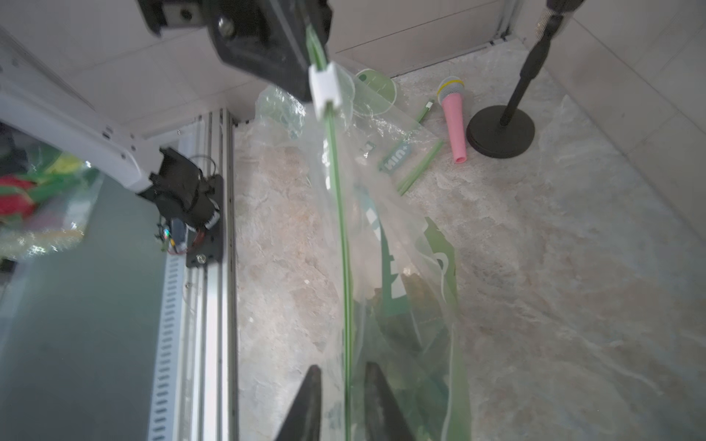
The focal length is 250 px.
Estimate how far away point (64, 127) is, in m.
0.299
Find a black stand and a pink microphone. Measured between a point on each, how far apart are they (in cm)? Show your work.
Black stand: at (501, 127), depth: about 47.9 cm
Pink microphone: at (452, 85), depth: about 50.7 cm
Gap across the image: about 12.4 cm
Depth gap = 50.7 - 47.9 = 2.8 cm
Distance = sqrt(gap across the image^2 + depth gap^2) = sqrt(12.4^2 + 2.8^2) = 12.7 cm
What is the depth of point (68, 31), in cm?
48.4
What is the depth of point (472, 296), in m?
0.381
